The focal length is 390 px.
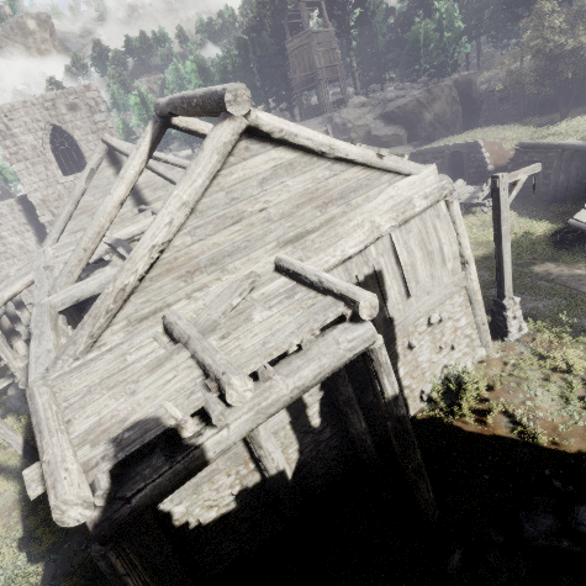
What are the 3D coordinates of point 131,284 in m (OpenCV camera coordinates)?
(-2.51, -0.11, 6.17)

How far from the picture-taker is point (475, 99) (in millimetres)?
35543

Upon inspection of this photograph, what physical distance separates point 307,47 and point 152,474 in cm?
3952

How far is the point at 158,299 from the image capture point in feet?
21.7

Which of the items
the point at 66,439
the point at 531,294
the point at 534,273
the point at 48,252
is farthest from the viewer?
the point at 48,252

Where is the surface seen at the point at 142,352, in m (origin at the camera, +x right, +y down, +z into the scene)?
(-2.39, 0.96, 6.24)

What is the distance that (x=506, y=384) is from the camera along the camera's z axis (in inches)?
404

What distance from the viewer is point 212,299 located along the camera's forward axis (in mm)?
6942

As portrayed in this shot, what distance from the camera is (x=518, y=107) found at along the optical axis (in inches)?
1216

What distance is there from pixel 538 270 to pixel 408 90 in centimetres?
2404

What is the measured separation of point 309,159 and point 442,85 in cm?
2769

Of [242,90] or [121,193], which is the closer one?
[242,90]

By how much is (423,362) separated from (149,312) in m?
7.01

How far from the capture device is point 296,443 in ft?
27.6

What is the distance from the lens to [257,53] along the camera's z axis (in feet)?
149

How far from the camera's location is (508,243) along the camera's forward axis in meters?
10.9

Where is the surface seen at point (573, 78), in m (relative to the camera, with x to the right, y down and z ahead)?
(17.27, -13.15, 25.00)

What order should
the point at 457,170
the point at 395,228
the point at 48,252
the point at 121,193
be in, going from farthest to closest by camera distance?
1. the point at 457,170
2. the point at 48,252
3. the point at 121,193
4. the point at 395,228

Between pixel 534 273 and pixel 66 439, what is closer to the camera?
pixel 66 439

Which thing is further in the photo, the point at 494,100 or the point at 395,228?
the point at 494,100

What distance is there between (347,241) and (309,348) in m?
3.25

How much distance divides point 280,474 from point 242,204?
17.7 feet

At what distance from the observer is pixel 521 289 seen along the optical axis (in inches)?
540
